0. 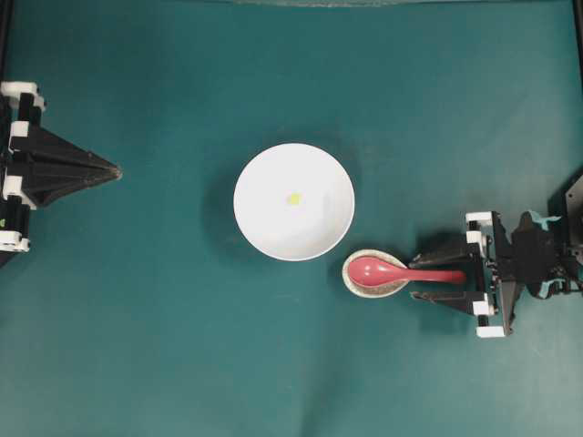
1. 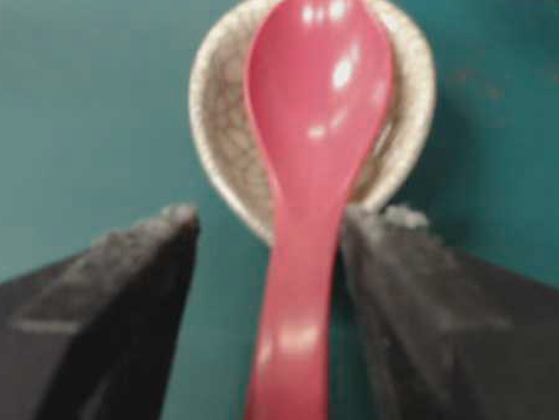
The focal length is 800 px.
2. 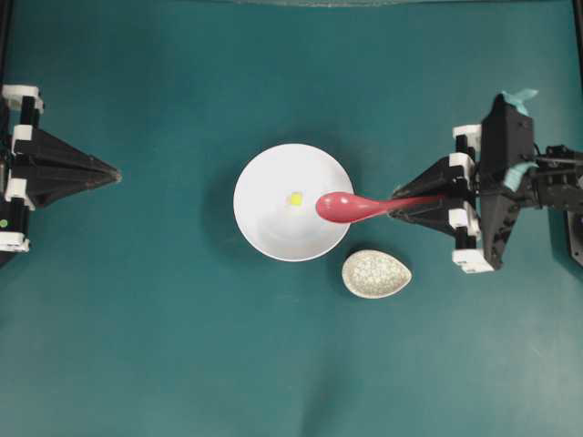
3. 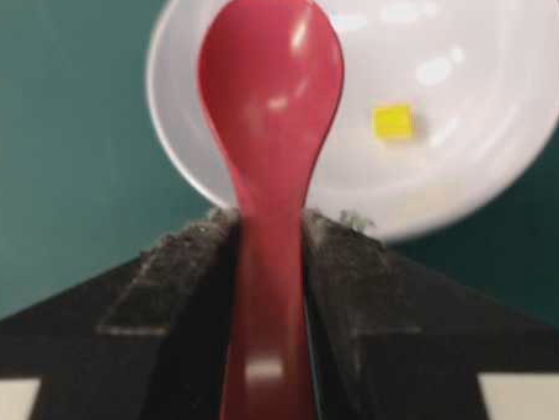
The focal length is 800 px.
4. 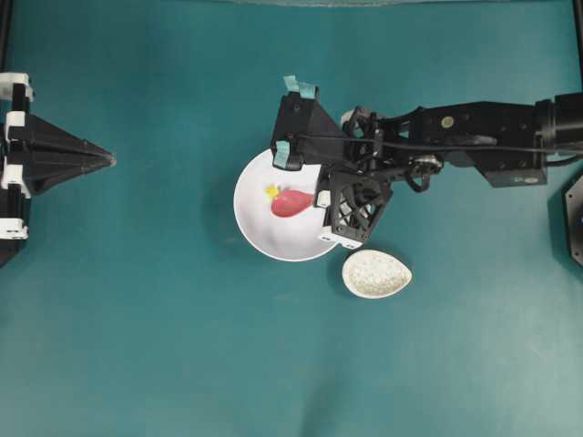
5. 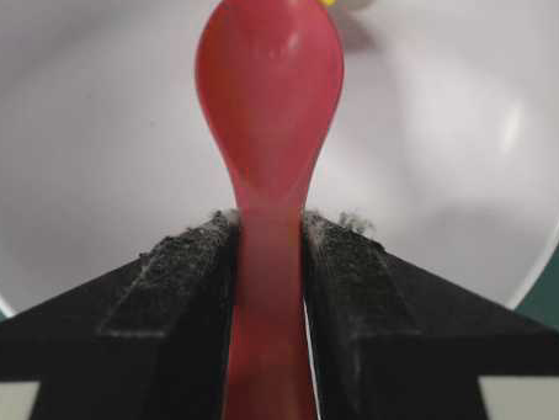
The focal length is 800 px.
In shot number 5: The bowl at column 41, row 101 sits 8.7 inches from the camera.
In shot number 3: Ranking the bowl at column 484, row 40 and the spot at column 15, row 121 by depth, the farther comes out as the spot at column 15, row 121.
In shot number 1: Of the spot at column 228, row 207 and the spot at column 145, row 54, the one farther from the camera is the spot at column 145, row 54.
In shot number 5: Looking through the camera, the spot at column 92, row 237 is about 8.9 inches away.
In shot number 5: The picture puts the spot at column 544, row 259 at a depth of 7.2 inches.
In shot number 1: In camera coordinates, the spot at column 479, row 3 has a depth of 10.7 inches.
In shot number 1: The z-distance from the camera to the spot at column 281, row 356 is 6.2 inches.
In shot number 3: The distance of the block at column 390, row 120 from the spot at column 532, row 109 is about 2.5 inches.
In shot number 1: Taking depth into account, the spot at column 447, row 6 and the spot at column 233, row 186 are 4.7 inches apart.
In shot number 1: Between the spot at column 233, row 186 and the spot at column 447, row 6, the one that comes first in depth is the spot at column 233, row 186.
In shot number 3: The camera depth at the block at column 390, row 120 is 13.3 inches.
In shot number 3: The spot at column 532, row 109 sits 11.5 inches from the camera.
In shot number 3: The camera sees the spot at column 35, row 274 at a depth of 13.9 inches.
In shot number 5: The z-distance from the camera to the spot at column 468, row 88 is 8.6 inches.
